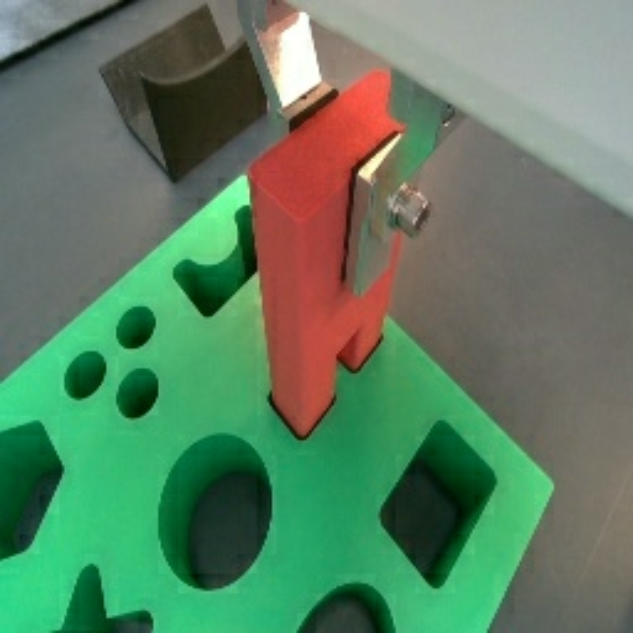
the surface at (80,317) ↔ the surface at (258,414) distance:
114 mm
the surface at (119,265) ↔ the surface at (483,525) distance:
276 mm
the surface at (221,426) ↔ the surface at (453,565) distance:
118 mm
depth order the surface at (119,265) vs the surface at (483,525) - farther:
the surface at (119,265)
